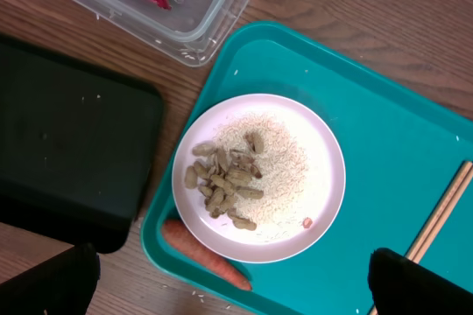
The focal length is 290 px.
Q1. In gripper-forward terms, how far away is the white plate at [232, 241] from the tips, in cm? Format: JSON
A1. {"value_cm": 18.4}

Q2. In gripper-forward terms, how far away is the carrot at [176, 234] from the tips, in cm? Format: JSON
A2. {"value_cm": 17.2}

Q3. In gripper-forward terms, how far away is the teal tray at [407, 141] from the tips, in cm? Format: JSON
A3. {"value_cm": 22.4}

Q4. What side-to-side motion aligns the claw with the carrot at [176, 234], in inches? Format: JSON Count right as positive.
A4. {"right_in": -2.5}

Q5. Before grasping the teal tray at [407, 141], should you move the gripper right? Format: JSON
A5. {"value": true}

